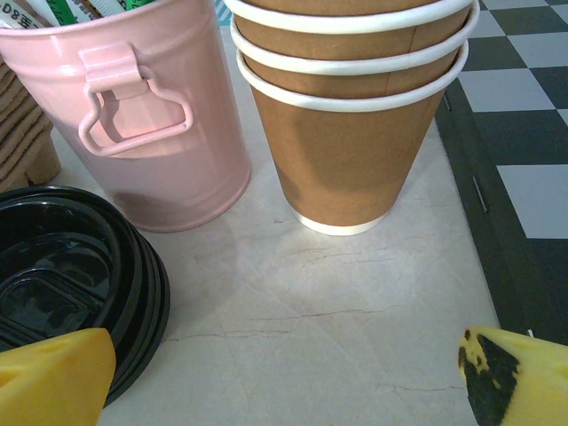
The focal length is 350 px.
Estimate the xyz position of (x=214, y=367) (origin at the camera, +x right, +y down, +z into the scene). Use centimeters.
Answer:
(-2.9, 6.8, 15.3)

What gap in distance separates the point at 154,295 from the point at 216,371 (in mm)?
44

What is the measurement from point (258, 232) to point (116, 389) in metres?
0.100

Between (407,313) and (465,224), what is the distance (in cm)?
6.3

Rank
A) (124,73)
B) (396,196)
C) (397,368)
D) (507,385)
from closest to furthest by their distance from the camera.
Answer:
(507,385) < (124,73) < (397,368) < (396,196)

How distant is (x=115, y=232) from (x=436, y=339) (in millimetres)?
142

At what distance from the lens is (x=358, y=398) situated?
0.140 m

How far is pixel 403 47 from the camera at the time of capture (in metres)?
0.102

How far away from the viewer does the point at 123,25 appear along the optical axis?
117 mm

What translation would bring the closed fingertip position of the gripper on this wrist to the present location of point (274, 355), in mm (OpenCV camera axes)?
(-4, 27, 61)

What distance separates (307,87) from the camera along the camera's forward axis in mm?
114

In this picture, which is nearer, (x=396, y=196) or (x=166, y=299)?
(x=166, y=299)

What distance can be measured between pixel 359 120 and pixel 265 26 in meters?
0.043

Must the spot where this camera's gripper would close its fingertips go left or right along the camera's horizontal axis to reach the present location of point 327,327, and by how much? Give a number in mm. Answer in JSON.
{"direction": "right", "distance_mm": 21}

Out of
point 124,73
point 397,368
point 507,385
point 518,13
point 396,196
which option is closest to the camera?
point 507,385

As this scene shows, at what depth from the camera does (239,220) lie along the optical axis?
203mm

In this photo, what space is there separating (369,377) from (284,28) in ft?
0.441

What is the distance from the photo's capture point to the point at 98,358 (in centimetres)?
8.7

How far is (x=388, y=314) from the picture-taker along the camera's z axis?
16.0 centimetres

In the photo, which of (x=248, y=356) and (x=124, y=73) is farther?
(x=248, y=356)

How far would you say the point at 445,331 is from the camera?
0.503 ft

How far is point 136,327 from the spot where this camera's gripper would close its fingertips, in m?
0.068

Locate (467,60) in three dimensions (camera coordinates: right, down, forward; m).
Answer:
(0.115, -0.094, 0.212)

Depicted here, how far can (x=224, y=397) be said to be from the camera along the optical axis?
0.145m

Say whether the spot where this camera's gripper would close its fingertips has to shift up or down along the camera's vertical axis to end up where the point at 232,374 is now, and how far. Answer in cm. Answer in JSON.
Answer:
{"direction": "down", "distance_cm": 3.4}

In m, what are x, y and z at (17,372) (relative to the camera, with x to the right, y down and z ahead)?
(-0.052, 0.032, 0.069)

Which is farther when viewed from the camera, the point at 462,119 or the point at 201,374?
the point at 462,119
